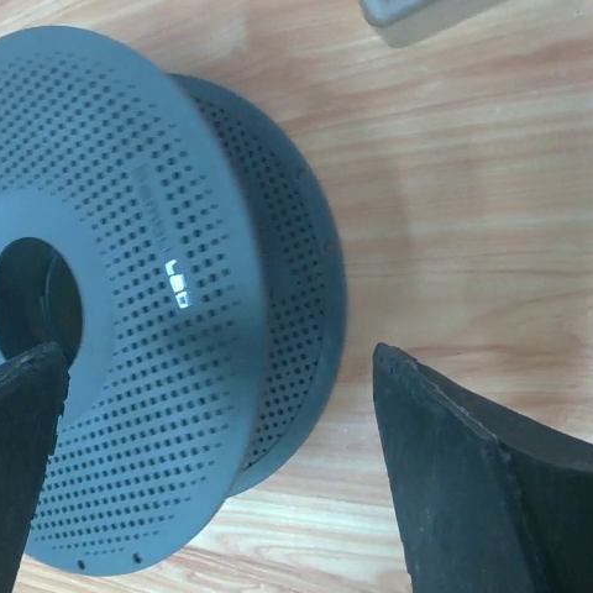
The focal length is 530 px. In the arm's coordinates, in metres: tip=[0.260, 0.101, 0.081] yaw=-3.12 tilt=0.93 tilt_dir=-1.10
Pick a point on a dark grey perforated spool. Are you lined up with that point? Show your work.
Dark grey perforated spool: at (67, 161)
Where the gripper would land, going straight down: (219, 355)
Gap right in the picture ~ -0.058 m
Gap up in the picture ~ 0.060 m
Picture right, in the arm's axes = (cos(yaw), sin(yaw)) = (cos(-3.12), sin(-3.12)) = (-1.000, -0.022)
Picture up, in the arm's axes = (-sin(yaw), cos(yaw)) = (0.022, -1.000)
Move = gap right * picture right + gap up * picture up = -0.058 * (-1.000, -0.022) + 0.060 * (0.022, -1.000) = (0.059, -0.059) m
New position = tip + move = (0.260, 0.101) + (0.059, -0.059) = (0.319, 0.042) m
Distance to move = sqrt(0.059**2 + (-0.059)**2) = 0.083 m
Lined up (within 0.02 m)? 0.083 >= 0.02, so no
